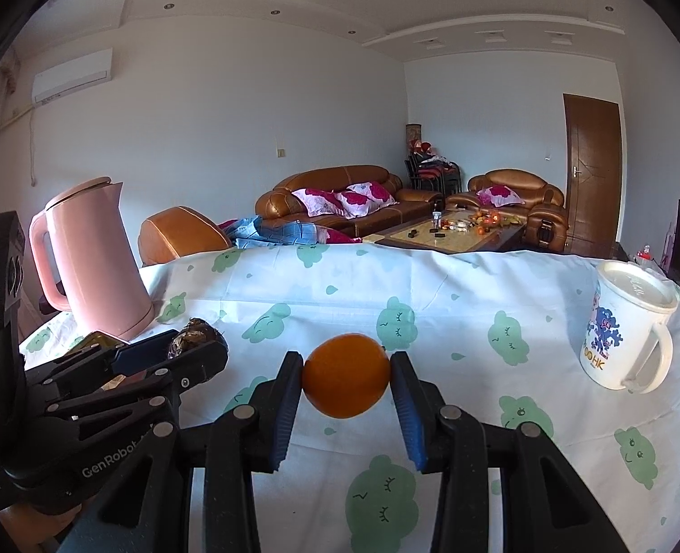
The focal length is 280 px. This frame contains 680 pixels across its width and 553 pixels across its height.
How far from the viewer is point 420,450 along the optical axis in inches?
2.53

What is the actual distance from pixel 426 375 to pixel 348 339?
0.443 ft

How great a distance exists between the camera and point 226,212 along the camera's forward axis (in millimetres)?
2463

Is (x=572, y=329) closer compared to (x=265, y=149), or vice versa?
(x=572, y=329)

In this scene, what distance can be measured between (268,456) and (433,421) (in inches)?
1.92

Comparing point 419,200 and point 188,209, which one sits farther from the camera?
point 419,200

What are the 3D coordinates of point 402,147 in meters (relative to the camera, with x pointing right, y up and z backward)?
(0.993, 2.095, -4.054)

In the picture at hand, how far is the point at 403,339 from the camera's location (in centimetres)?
26.8

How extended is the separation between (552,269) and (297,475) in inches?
13.21

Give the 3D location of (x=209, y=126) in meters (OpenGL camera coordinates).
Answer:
(-1.219, 1.405, -2.104)

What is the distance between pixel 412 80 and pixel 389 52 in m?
0.658

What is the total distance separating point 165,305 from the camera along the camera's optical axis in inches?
14.68

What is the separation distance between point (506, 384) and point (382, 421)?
11.2 cm

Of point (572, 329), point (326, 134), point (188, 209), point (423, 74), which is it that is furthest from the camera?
point (423, 74)

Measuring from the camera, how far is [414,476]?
0.442ft

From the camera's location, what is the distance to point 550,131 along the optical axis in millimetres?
2558

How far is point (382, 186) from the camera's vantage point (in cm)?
332.1

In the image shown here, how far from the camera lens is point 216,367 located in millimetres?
141

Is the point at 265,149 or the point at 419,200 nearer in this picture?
the point at 265,149

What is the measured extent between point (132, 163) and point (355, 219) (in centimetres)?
209.1

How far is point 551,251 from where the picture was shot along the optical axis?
229.7 cm

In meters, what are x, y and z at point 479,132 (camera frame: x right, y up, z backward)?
(2.042, 2.150, -3.323)

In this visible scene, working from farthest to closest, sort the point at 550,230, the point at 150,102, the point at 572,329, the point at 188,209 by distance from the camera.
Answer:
the point at 550,230 → the point at 150,102 → the point at 188,209 → the point at 572,329
